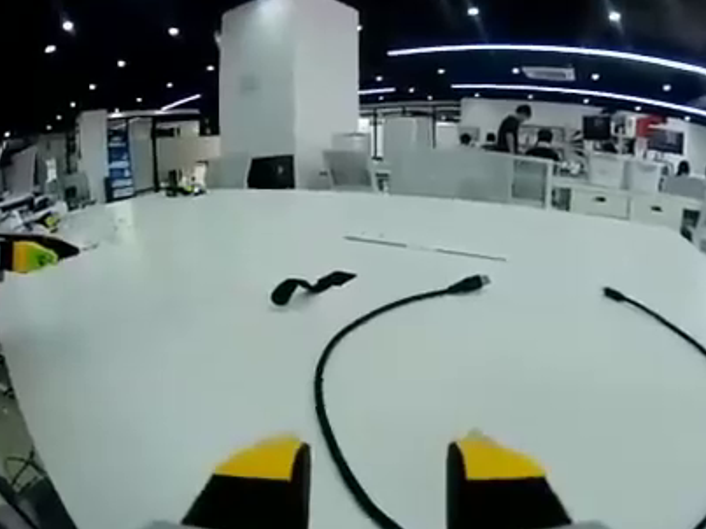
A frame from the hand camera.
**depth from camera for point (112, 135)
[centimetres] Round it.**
Roughly 559 cm from the viewpoint.

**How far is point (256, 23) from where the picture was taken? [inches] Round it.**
It's roughly 112 in from the lens.

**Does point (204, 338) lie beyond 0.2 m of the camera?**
Yes

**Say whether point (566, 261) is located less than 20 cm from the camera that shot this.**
No

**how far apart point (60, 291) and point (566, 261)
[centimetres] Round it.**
roughly 79 cm

